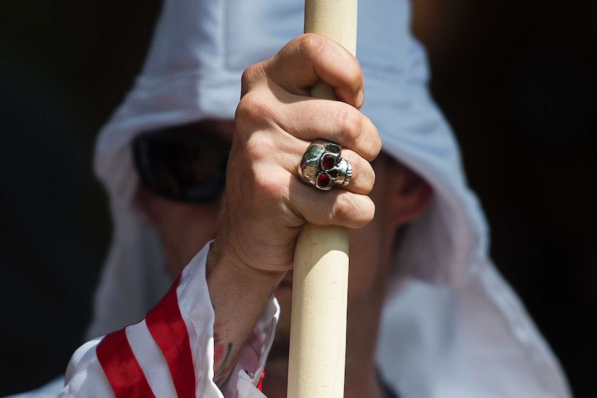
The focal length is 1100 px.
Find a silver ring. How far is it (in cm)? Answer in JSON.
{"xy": [325, 165], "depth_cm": 57.5}
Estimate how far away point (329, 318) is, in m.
0.58
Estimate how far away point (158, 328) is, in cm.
64.9
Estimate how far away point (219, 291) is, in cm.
63.5
